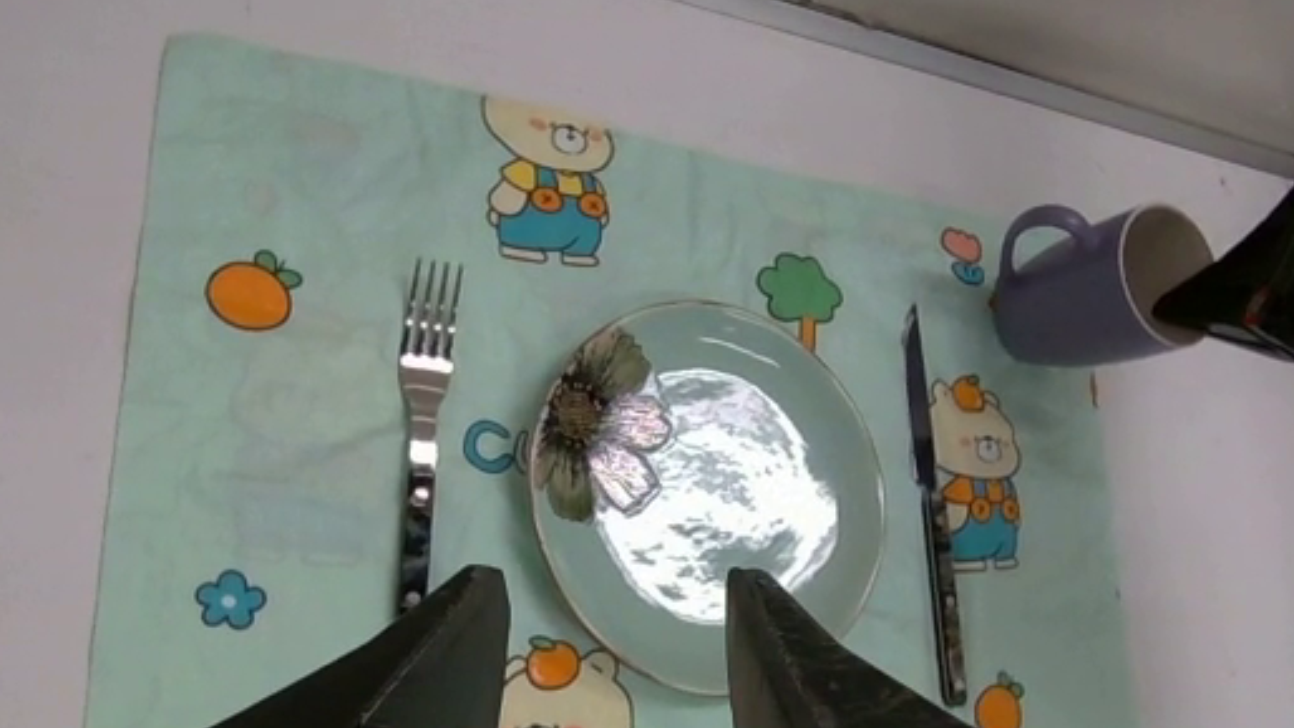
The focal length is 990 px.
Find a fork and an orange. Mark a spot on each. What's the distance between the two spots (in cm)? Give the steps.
Fork: pixel (431, 313), depth ≈ 47.1 cm
Orange: pixel (247, 293), depth ≈ 43.9 cm
Gap across the image ≈ 7.6 cm
Depth gap = 47.1 − 43.9 = 3.2 cm
Total distance = √(gap across the image² + depth gap²) = √(7.6² + 3.2²) = 8.2 cm
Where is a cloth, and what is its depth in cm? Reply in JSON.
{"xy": [303, 175], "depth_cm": 46.0}
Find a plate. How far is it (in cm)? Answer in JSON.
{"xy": [761, 477], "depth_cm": 52.1}
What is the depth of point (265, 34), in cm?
46.7
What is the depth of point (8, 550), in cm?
38.3
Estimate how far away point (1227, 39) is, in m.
0.676
